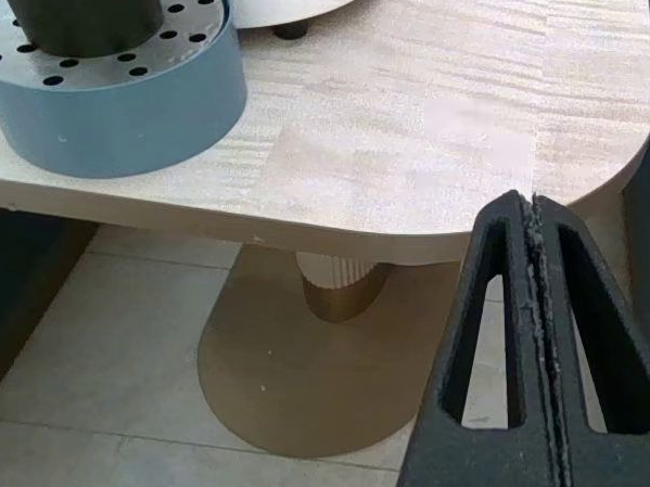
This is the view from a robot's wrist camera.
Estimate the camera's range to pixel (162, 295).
1.166 m
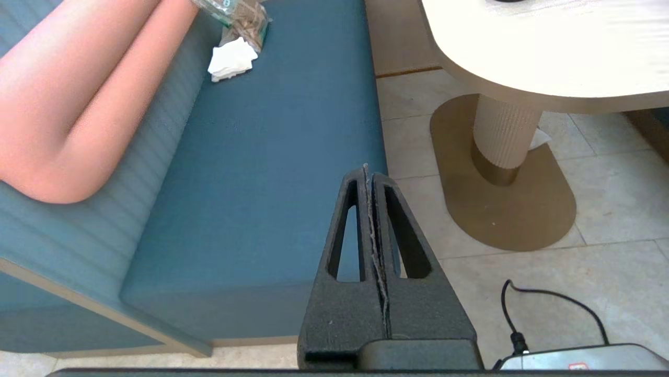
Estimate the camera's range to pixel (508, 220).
1.023 m
